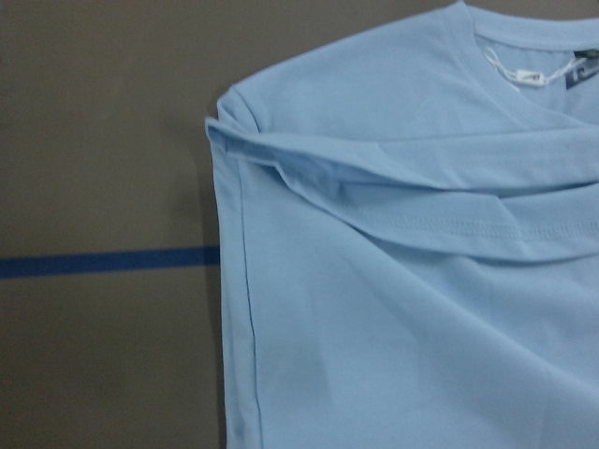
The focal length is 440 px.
* **sensor-to-point at (32, 142) distance (millimeters):** 222
* **distance to the point at (473, 53) minus distance to the point at (34, 188) (millimeters):** 59
* **the point at (212, 319) camera range (millimeters):** 213
* **distance the point at (473, 53) to the point at (34, 188) (millimeters):** 265
* **the point at (577, 335) depth value (millimeters):** 235
* **3D dist the point at (554, 251) to the point at (212, 319) (millimeters):** 190
* **depth of the point at (135, 50) (millimeters):** 243
* **the point at (554, 251) camera distance (millimeters):** 243
